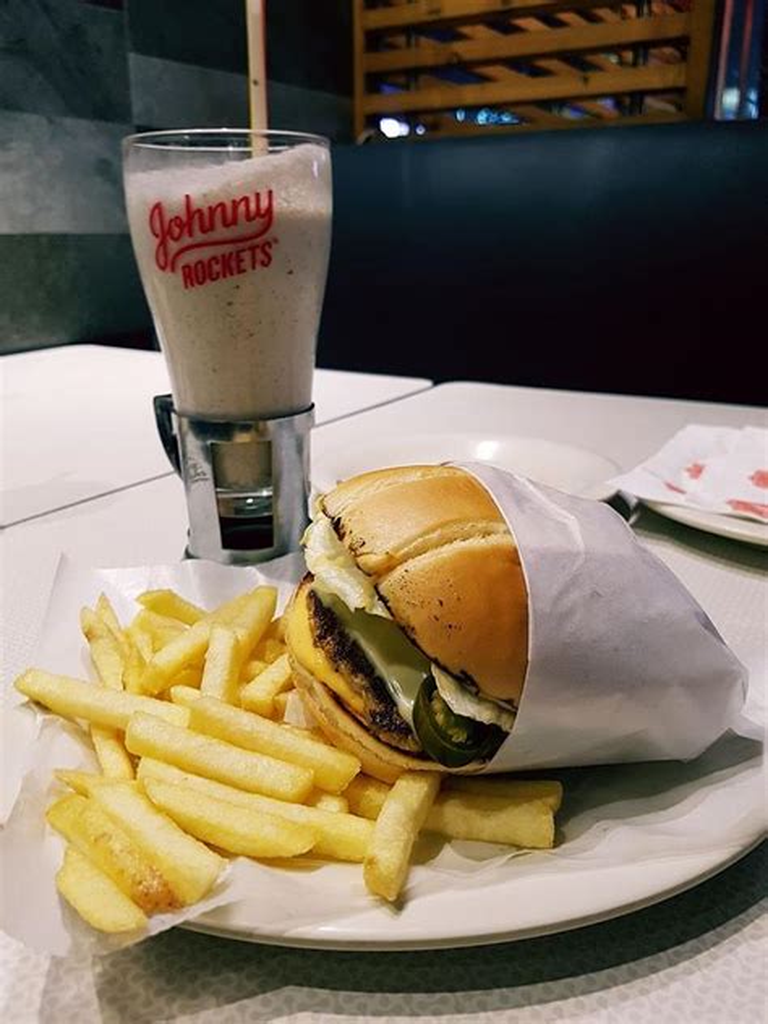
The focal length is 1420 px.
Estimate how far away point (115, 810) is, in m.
0.423
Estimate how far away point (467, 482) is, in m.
0.504
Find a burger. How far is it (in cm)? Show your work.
Pixel: (412, 621)
Edge pixels: (402, 469), (418, 767)
Size in pixels = sqrt((418 - 402)**2 + (767 - 469)**2) = 298 px
Physical size ~ 9.9 cm
Distance = focal length * physical size / size in pixels = 1420 * 9.9 / 298 = 47.2 cm
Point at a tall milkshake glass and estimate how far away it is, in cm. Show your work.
Pixel: (234, 321)
Edge pixels: (224, 130), (250, 561)
Size in pixels = sqrt((250 - 224)**2 + (561 - 130)**2) = 432 px
Physical size ~ 19.4 cm
Distance = focal length * physical size / size in pixels = 1420 * 19.4 / 432 = 63.8 cm
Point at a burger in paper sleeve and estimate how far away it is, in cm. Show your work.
Pixel: (498, 631)
Edge pixels: (300, 585), (741, 686)
Size in pixels = sqrt((741 - 300)**2 + (686 - 585)**2) = 452 px
Physical size ~ 15.0 cm
Distance = focal length * physical size / size in pixels = 1420 * 15.0 / 452 = 47.1 cm
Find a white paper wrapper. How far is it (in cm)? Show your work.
Pixel: (606, 642)
Edge pixels: (522, 477), (665, 755)
Size in pixels = sqrt((665 - 522)**2 + (755 - 477)**2) = 313 px
Physical size ~ 10.4 cm
Distance = focal length * physical size / size in pixels = 1420 * 10.4 / 313 = 47.2 cm
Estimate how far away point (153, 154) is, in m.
0.609
